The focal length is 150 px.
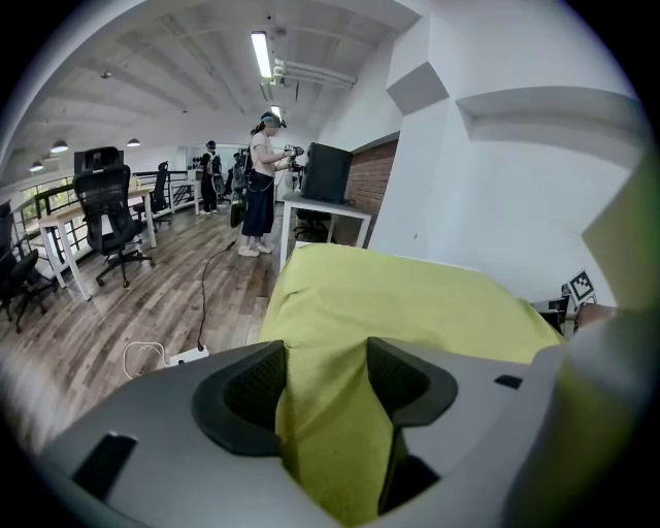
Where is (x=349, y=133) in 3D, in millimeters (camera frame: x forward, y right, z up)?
(1881, 321, 1924)

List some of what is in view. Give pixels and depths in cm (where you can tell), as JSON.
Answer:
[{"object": "black office chair", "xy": [108, 222]}, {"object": "white desk", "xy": [325, 207], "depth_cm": 126.4}]

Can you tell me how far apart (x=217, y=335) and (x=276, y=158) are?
1.555 meters

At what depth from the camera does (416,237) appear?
2.383ft

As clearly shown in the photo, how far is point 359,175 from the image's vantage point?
6.061 ft

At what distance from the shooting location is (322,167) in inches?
50.05

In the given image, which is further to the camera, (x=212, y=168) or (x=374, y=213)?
(x=212, y=168)

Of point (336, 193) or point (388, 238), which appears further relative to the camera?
point (336, 193)

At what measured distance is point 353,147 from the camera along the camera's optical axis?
68.73 inches

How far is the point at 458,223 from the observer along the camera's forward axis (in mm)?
654

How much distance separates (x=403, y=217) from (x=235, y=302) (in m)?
1.320

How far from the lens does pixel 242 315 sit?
3.397 ft

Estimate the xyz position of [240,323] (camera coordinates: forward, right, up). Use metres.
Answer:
(0.968, -0.595, -0.402)

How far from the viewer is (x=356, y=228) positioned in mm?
1867

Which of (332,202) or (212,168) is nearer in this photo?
(332,202)

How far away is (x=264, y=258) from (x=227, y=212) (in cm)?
271.8

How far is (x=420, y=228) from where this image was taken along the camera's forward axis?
703 millimetres

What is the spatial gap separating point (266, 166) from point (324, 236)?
167.6 centimetres
